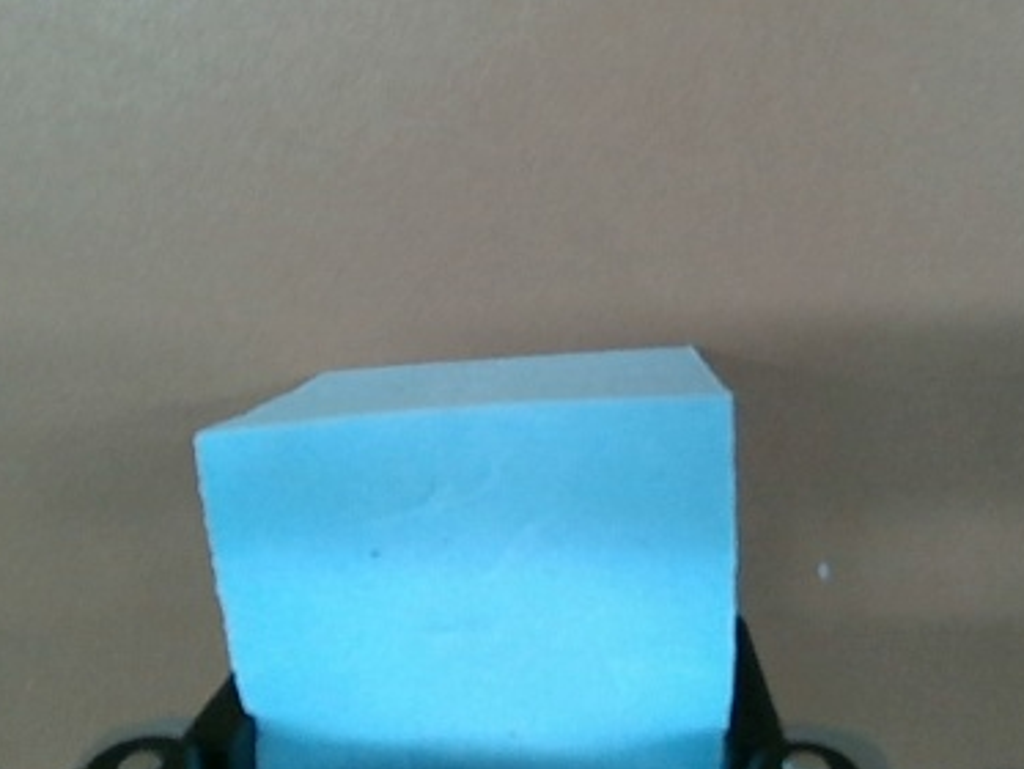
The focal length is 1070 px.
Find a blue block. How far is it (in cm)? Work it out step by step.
Position in the image: (479, 558)
Edge pixels: (232, 653), (731, 624)
Apparent size = sqrt((731 - 232)**2 + (653 - 624)**2) = 500 px
Real size ~ 5.8 cm
Depth = focal length * real size / apparent size = 1070 * 5.8 / 500 = 12.4 cm
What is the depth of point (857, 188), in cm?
17.3
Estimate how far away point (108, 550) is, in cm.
17.9
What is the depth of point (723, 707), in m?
0.12
